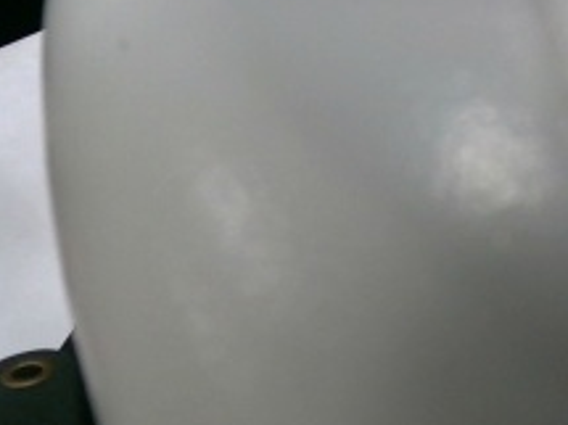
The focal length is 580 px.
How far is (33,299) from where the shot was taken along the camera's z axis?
297 millimetres

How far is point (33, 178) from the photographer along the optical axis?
1.150 ft

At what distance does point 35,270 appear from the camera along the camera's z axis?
308 millimetres

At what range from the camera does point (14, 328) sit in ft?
0.938

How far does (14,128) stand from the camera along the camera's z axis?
0.378 meters

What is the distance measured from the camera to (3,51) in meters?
0.429

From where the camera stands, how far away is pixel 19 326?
0.940 ft
